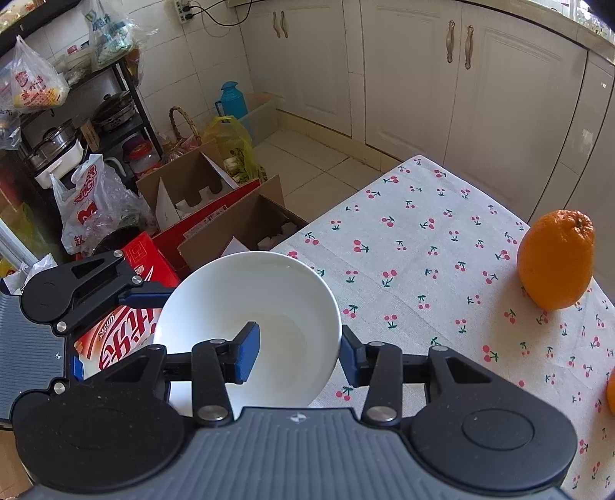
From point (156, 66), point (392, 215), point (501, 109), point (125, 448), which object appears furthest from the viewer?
point (156, 66)

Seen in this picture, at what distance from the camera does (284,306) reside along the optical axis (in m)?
0.175

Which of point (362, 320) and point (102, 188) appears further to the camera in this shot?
point (102, 188)

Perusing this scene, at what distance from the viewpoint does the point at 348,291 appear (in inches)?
9.39

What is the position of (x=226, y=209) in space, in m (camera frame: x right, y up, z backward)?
(-0.159, 0.121, -0.623)

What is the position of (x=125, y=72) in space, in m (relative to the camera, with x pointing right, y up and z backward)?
(-0.678, 0.749, -0.782)

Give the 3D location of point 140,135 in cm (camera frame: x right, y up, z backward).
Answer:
(-80.2, 65.6, -119.5)

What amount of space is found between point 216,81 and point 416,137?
3.765 feet

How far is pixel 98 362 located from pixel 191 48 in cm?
152.6

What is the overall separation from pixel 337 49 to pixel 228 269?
114.4 cm

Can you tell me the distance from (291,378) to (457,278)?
0.175 meters

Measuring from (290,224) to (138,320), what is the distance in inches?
16.38

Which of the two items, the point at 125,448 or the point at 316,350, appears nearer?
the point at 125,448

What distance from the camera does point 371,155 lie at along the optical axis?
118.3 centimetres

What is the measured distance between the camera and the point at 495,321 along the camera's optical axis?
0.201 m

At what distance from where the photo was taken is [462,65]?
586 mm

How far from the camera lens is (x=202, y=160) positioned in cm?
87.2

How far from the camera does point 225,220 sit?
640mm

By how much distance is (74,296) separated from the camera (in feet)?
0.476

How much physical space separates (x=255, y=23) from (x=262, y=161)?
30.98 inches

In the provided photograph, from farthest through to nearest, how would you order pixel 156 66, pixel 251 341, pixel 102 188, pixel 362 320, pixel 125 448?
pixel 156 66, pixel 102 188, pixel 362 320, pixel 251 341, pixel 125 448

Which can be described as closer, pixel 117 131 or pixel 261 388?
pixel 261 388

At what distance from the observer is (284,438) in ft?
0.157
